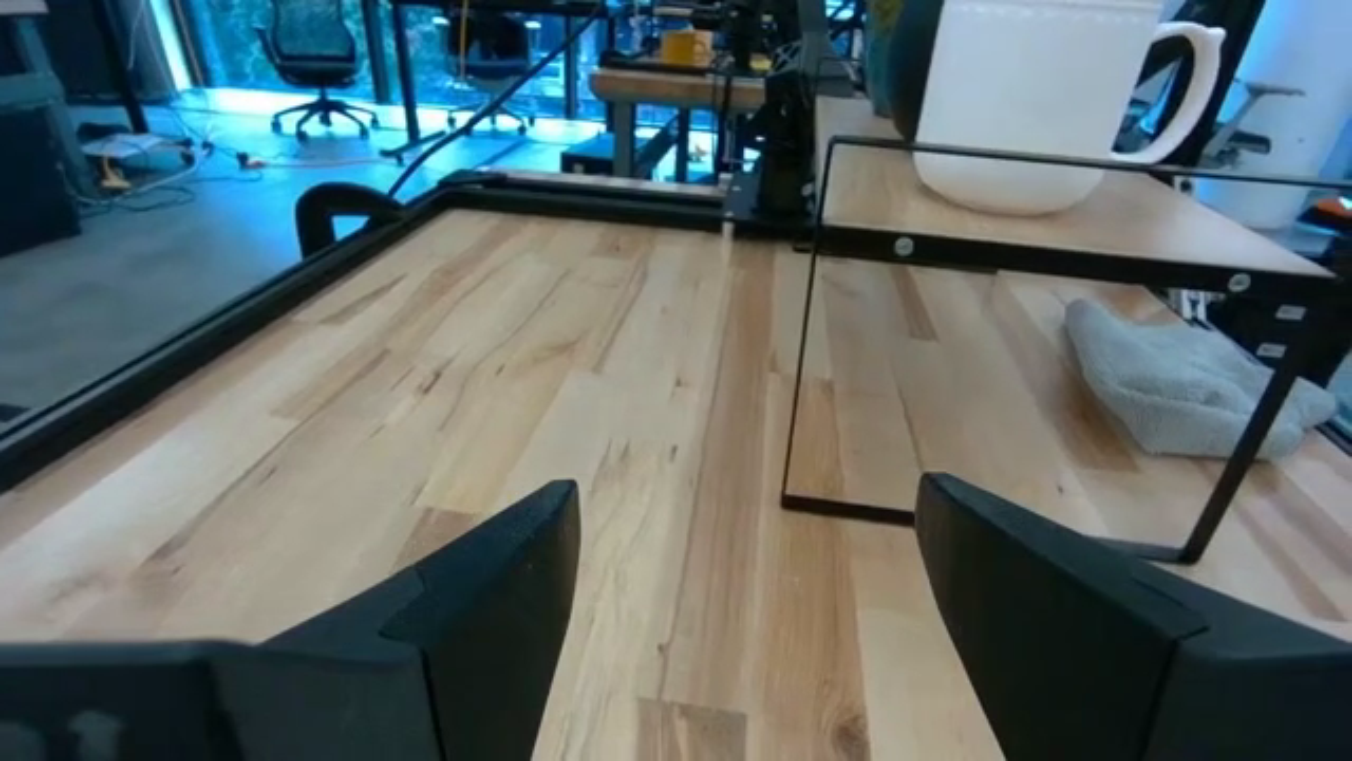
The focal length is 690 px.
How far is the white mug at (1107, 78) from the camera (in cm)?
30.7
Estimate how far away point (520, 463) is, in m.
0.373
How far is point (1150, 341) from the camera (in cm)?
53.0
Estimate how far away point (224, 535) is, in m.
0.311
